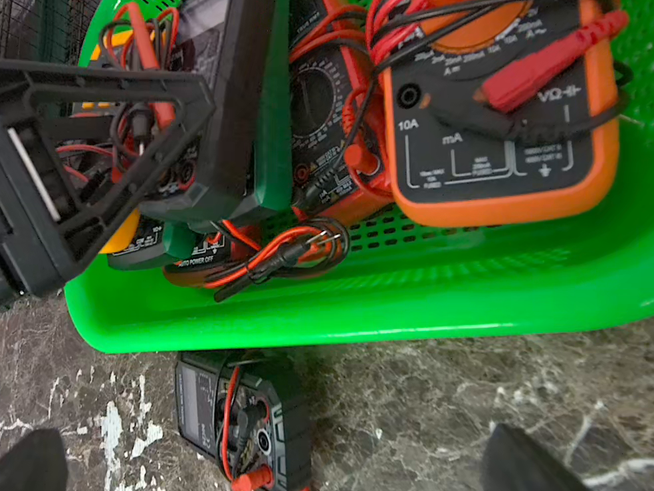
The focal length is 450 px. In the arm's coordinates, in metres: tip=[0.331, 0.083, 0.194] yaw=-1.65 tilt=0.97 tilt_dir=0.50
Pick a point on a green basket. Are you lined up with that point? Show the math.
Green basket: pixel (399, 329)
Spot straight below the gripper: (493, 394)
Offset right in the picture ≈ -0.006 m
Offset up in the picture ≈ 0.028 m
Picture right, in the arm's axes = (cos(yaw), sin(yaw)) = (cos(-1.65), sin(-1.65)) = (-0.079, -0.997)
Picture up, in the arm's axes = (-sin(yaw), cos(yaw)) = (0.997, -0.079)
Move = offset right * picture right + offset up * picture up = -0.006 * (-0.079, -0.997) + 0.028 * (0.997, -0.079) = (0.028, 0.004) m
Target = tip + move = (0.331, 0.083) + (0.028, 0.004) = (0.359, 0.087) m
Length of the move = sqrt(0.028^2 + 0.004^2) = 0.028 m
Lined up (within 0.02 m)? 0.028 >= 0.02, so no
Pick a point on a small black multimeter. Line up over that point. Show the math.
Small black multimeter: pixel (247, 424)
Spot straight below the gripper: (493, 394)
Offset right in the picture ≈ -0.112 m
Offset up in the picture ≈ -0.017 m
Picture right, in the arm's axes = (cos(yaw), sin(yaw)) = (cos(-1.65), sin(-1.65)) = (-0.079, -0.997)
Picture up, in the arm's axes = (-sin(yaw), cos(yaw)) = (0.997, -0.079)
Move = offset right * picture right + offset up * picture up = -0.112 * (-0.079, -0.997) + (-0.017) * (0.997, -0.079) = (-0.008, 0.113) m
Target = tip + move = (0.331, 0.083) + (-0.008, 0.113) = (0.323, 0.196) m
Length of the move = sqrt((-0.008)^2 + 0.113^2) = 0.113 m
Already lined up (within 0.02 m)? 0.113 >= 0.02, so no
